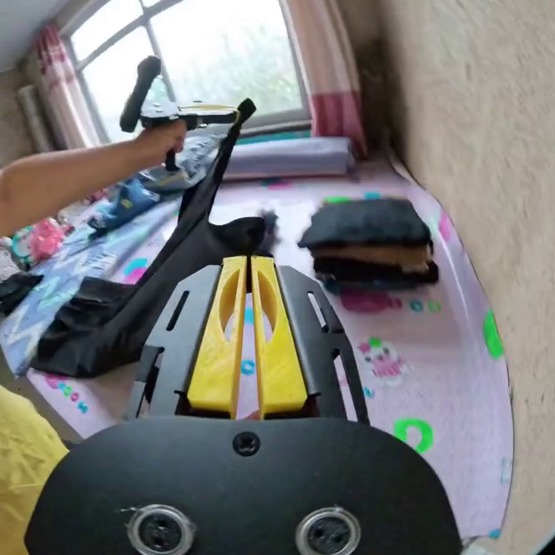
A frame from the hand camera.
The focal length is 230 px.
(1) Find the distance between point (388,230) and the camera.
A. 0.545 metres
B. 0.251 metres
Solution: A
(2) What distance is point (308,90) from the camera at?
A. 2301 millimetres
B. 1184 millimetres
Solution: B
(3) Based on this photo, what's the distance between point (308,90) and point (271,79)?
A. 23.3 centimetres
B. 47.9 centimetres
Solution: B
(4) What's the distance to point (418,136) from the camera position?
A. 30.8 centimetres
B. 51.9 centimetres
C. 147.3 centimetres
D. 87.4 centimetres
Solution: D
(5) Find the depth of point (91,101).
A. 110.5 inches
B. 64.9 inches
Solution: B
